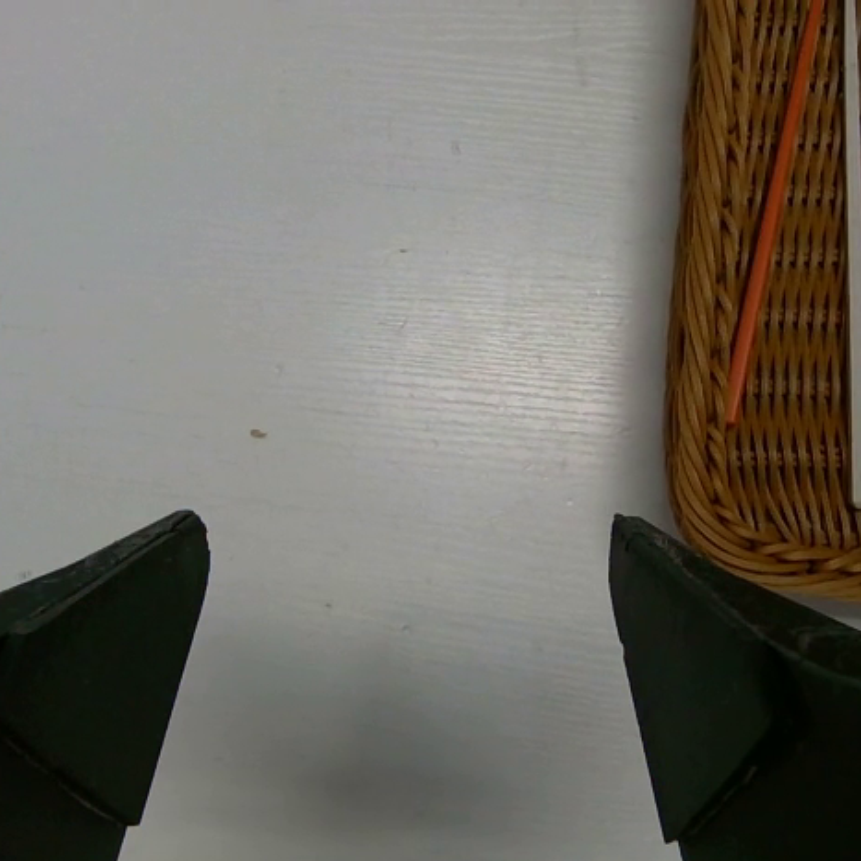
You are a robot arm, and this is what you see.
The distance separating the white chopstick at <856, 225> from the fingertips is 24.8 cm.
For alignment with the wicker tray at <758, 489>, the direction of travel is right.
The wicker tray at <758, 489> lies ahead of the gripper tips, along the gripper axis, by 8.9 cm.
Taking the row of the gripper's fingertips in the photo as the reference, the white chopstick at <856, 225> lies above it.
